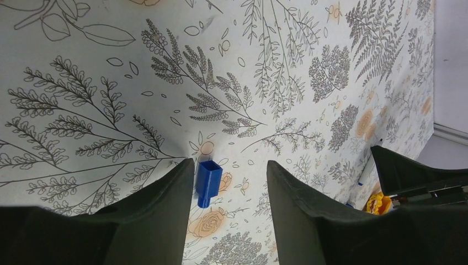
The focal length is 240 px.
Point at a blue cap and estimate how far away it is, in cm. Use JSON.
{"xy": [210, 170], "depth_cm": 15.6}
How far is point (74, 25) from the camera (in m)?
0.093
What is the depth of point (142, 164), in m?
0.137
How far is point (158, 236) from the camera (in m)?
0.075
